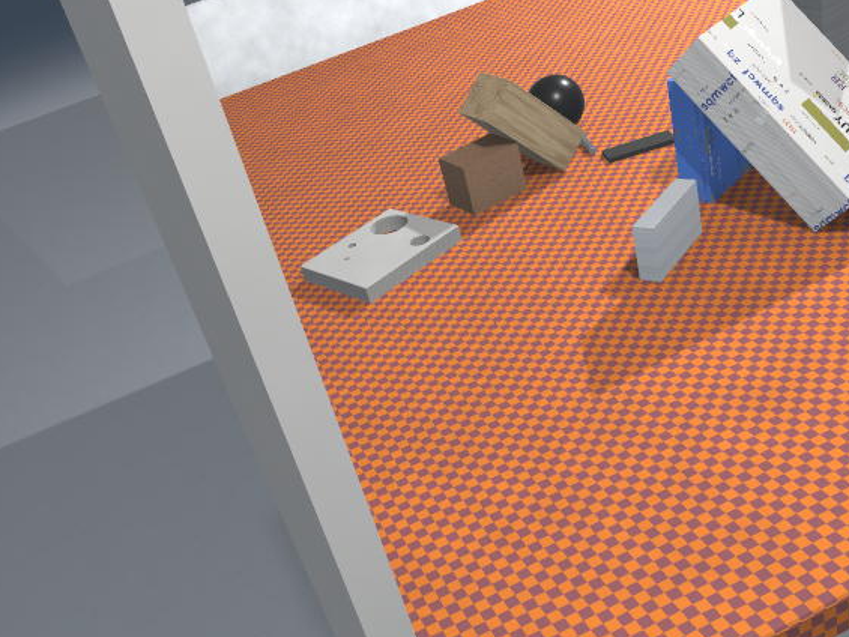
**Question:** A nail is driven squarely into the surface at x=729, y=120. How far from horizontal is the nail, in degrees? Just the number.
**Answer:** 0

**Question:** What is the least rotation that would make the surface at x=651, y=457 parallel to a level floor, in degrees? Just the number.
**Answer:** 0

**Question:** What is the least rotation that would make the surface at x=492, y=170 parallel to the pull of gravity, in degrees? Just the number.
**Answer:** 0

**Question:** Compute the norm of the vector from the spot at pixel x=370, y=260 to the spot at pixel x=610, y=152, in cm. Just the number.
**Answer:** 29.6

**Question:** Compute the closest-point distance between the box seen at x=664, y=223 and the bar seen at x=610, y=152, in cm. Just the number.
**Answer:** 18.1

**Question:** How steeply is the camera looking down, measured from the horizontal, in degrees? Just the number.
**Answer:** 30

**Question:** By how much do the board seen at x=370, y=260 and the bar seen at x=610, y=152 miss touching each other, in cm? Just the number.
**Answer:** 19.1

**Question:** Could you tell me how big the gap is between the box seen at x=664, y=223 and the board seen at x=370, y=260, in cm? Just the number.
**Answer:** 20.9

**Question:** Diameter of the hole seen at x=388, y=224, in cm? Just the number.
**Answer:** 4.0

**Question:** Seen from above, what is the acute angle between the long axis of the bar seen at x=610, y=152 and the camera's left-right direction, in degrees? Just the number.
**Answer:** 10

